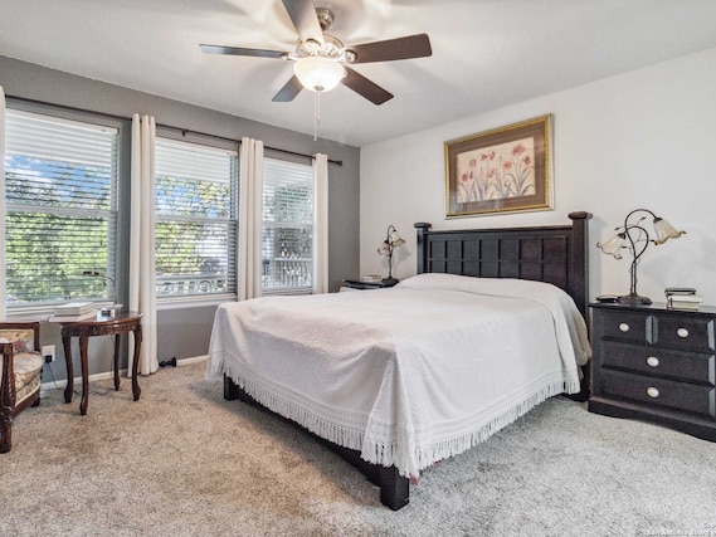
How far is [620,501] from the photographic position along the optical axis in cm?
169

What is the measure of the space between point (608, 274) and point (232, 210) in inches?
142

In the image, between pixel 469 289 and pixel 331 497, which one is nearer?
pixel 331 497

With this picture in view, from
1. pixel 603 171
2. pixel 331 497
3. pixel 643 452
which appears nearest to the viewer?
pixel 331 497

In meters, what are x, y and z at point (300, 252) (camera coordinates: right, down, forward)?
(-0.72, -0.20, 4.70)

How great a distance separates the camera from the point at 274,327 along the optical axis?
7.72ft

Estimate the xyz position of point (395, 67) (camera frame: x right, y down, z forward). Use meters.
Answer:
(0.29, -1.57, 2.99)

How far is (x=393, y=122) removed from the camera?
4253 mm

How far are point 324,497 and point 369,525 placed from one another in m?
0.26

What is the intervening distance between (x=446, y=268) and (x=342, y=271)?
152 centimetres

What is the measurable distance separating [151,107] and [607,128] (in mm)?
3996

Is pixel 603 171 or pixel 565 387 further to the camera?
pixel 603 171

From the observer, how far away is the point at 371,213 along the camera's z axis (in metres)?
5.12

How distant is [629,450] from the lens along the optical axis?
2139 millimetres

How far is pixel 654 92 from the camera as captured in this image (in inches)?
115

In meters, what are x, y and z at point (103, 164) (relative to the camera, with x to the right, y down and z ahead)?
(-2.24, -0.92, 3.33)

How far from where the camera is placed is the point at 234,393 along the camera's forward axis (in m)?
2.81

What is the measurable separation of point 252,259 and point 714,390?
12.3 feet

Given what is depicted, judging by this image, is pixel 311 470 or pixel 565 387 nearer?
pixel 311 470

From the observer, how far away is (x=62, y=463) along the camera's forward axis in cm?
194

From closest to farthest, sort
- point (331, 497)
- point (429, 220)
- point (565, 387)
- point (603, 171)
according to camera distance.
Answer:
point (331, 497), point (565, 387), point (603, 171), point (429, 220)

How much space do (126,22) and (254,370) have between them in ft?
7.74

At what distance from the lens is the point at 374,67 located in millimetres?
2991
